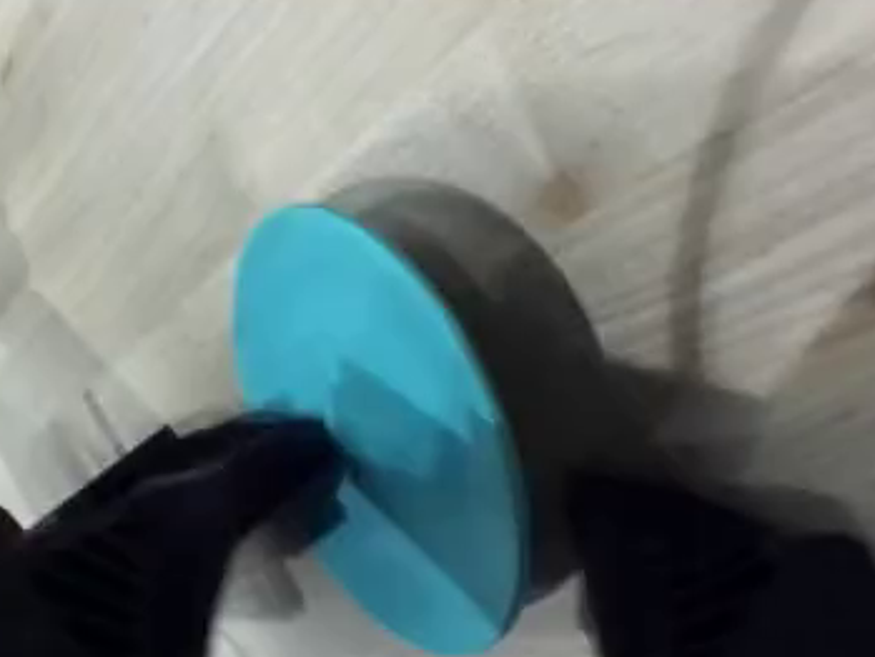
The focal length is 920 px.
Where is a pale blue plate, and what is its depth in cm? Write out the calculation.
Location: (352, 349)
Opposite edges: (284, 208), (485, 648)
Size in the image = √((485 - 284)² + (648 - 208)²) = 484 px
Real size ≈ 11.0 cm
Distance = focal length × real size / size in the image = 920 × 11.0 / 484 = 20.9 cm
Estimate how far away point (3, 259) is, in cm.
34.1
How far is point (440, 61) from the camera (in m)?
0.202
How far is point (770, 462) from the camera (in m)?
0.182
